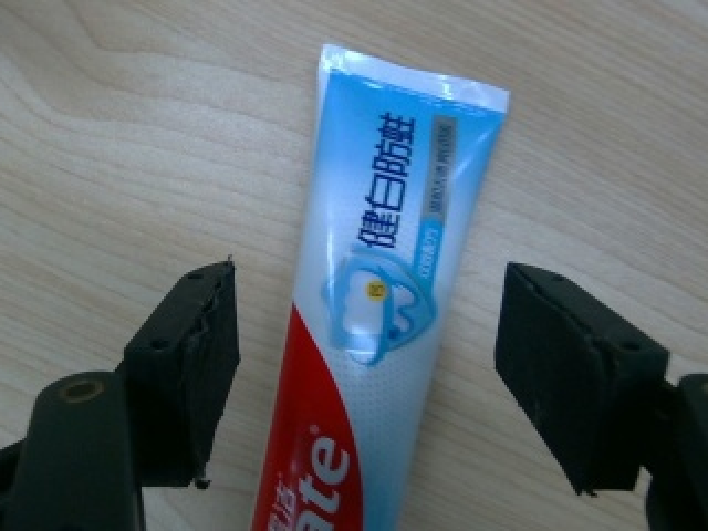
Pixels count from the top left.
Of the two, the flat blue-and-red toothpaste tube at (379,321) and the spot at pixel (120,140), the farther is the spot at pixel (120,140).
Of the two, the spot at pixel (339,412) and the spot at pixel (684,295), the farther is the spot at pixel (684,295).
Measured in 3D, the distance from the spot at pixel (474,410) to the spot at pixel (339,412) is 5 cm.
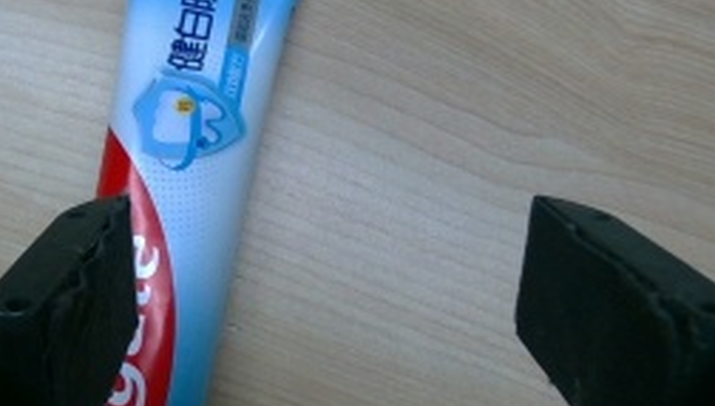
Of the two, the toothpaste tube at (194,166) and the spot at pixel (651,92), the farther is the spot at pixel (651,92).
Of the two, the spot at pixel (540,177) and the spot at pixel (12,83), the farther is the spot at pixel (540,177).
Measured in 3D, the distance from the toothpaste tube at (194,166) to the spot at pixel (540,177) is 12 cm.
